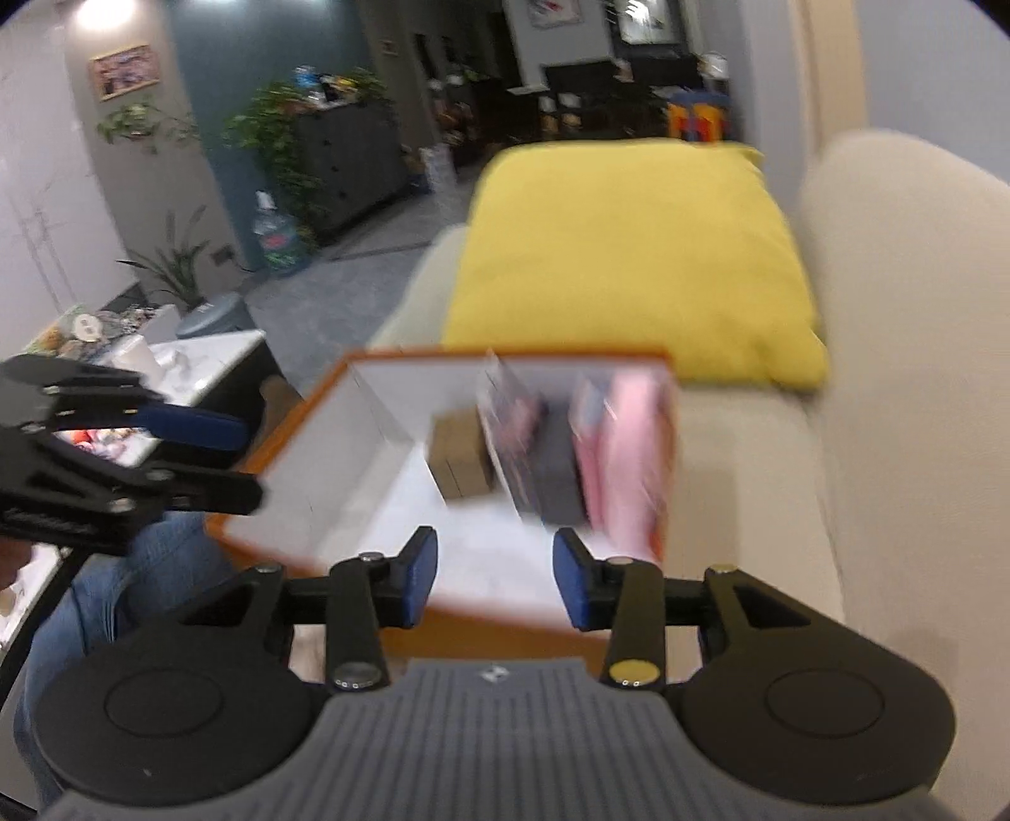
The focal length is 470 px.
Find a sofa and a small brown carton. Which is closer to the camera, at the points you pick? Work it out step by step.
Sofa: at (897, 329), depth ≈ 27.3 cm
Small brown carton: at (461, 455), depth ≈ 37.5 cm
Comparison: 27.3 < 37.5
Answer: sofa
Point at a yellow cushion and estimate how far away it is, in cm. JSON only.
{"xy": [625, 266], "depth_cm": 47.4}
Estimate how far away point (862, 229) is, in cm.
34.6
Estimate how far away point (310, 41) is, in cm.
249.9
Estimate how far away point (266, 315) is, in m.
2.254
